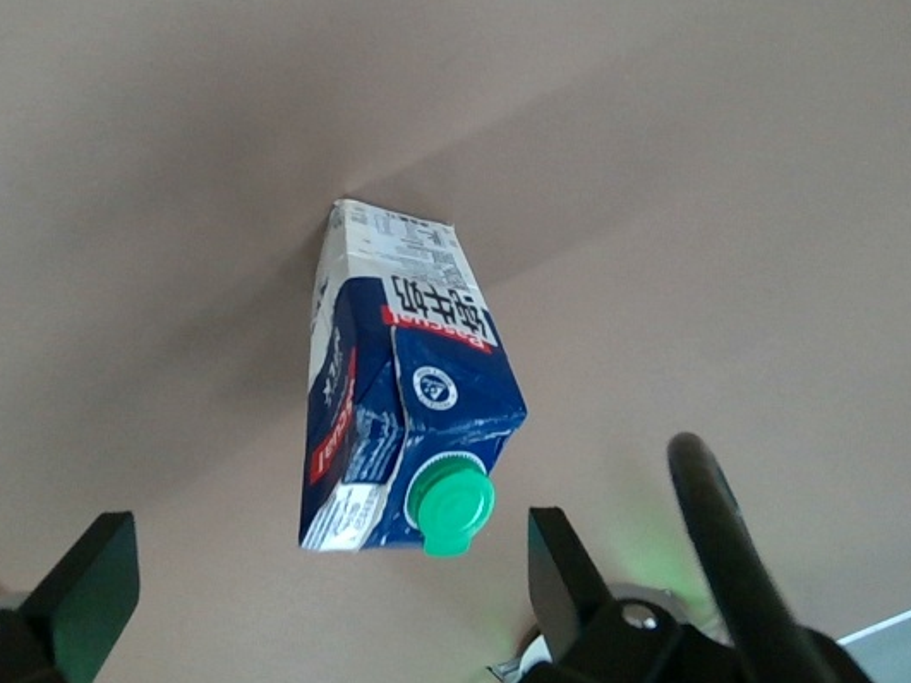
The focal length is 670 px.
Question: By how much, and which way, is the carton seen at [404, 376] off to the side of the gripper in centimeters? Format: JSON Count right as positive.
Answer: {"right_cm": 2}

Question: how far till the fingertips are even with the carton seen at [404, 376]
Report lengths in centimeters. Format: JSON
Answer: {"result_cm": 8}

